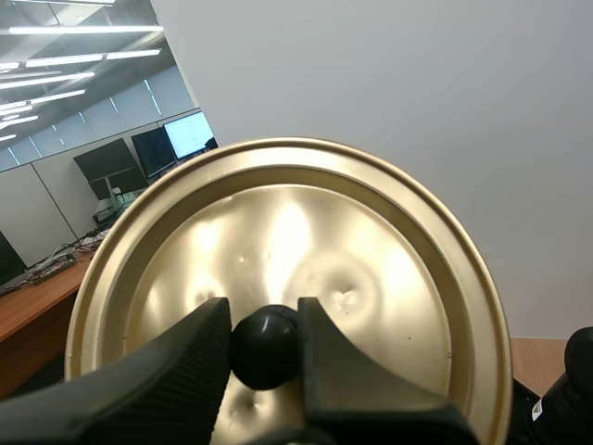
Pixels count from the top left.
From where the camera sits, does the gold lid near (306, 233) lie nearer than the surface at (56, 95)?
yes
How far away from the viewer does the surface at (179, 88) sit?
447.8 cm
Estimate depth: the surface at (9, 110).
387.7 cm
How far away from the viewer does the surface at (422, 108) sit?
52.5 cm
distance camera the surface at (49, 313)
158.6 cm
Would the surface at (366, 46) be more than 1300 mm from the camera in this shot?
no
